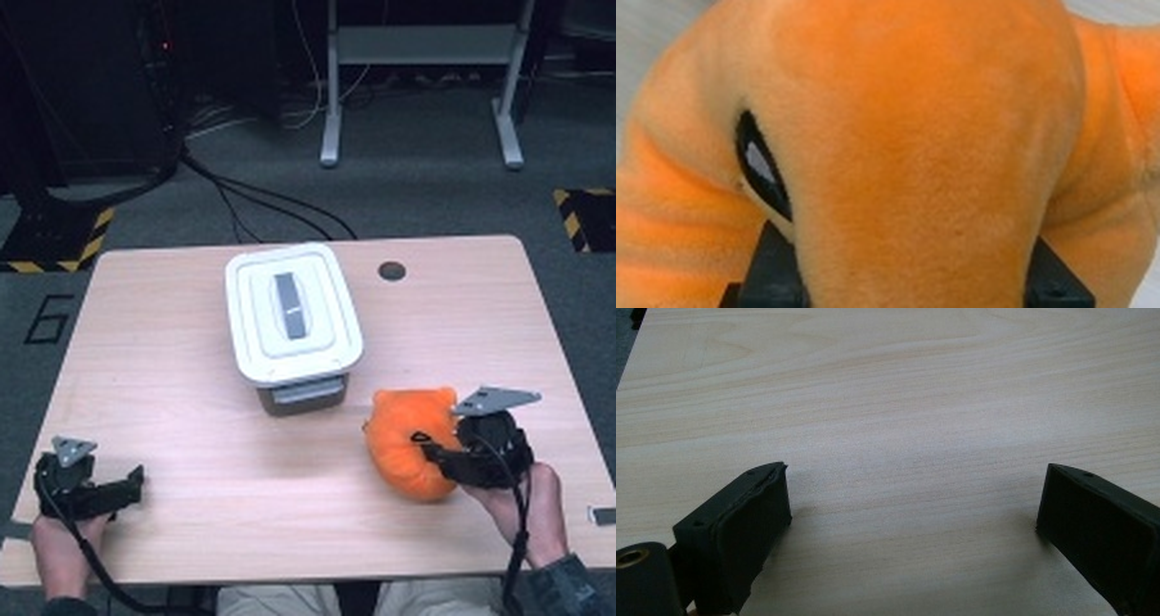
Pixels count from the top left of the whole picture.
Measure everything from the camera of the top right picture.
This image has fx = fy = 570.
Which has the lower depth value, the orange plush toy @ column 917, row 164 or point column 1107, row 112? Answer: orange plush toy @ column 917, row 164
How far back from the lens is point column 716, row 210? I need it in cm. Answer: 9.4
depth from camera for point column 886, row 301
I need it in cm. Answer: 6.8
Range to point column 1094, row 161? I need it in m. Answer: 0.093
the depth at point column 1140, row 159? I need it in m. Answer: 0.096
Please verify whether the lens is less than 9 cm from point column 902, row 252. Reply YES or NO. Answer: YES
